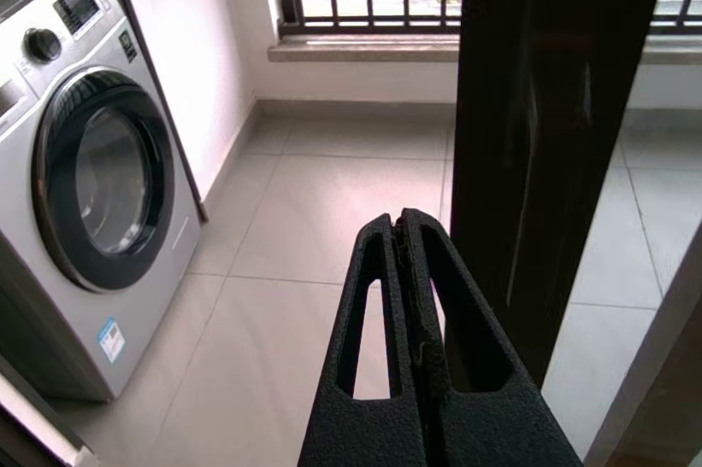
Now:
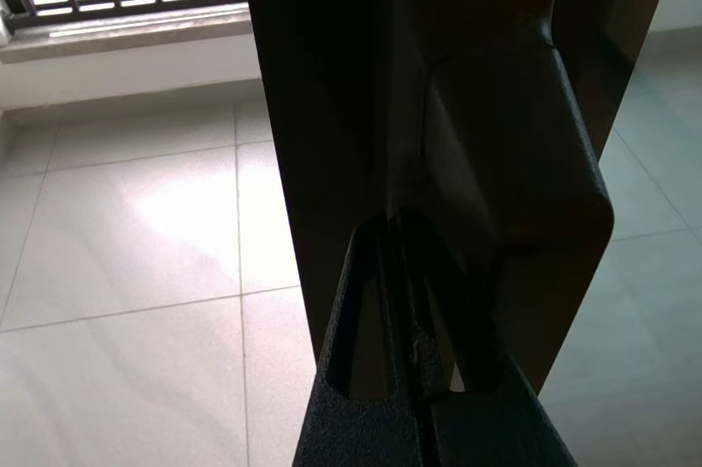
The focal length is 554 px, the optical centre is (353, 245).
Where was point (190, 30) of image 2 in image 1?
[427, 52]
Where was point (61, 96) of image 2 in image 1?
[304, 95]
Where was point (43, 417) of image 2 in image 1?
[254, 351]
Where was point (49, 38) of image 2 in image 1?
[308, 45]
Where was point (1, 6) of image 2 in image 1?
[279, 15]
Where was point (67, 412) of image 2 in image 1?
[274, 353]
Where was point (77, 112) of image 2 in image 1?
[314, 110]
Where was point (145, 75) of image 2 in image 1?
[378, 87]
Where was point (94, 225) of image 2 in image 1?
[315, 206]
